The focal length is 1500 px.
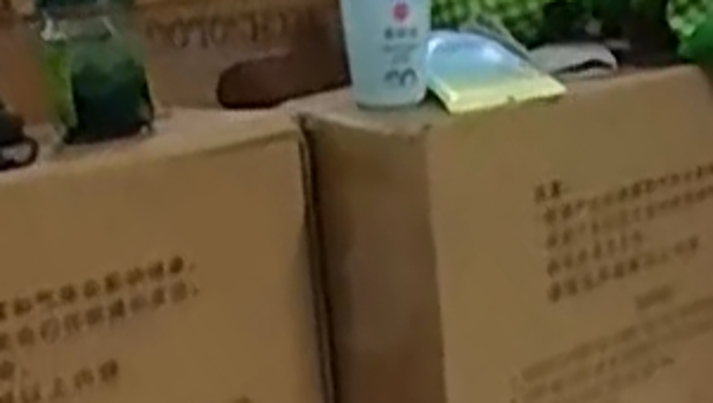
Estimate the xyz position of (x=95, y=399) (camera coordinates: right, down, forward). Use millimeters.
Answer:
(-105, 80, 612)

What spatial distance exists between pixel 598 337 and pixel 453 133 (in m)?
0.144

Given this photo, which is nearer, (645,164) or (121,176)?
(121,176)

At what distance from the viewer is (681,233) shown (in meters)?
0.743

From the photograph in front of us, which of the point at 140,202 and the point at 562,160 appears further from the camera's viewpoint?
the point at 562,160

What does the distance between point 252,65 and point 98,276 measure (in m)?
0.325

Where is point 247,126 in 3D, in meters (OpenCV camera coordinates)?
(-0.048, -0.033, 0.664)

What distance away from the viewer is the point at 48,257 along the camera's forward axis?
0.583m

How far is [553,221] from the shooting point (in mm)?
672

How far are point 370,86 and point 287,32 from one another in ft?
0.793

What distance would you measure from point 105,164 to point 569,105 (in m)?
0.210

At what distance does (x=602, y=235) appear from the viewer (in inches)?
27.53

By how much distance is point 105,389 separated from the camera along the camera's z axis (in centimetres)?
61.5

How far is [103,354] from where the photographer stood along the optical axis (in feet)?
2.002

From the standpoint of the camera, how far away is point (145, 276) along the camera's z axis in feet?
2.016

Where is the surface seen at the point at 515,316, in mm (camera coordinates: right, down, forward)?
(71, 51, 664)

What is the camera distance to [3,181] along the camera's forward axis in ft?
1.915

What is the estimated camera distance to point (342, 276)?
69.6 cm

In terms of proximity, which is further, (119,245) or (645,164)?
(645,164)

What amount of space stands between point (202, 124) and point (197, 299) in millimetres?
83

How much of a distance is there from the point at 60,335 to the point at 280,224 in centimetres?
11.3
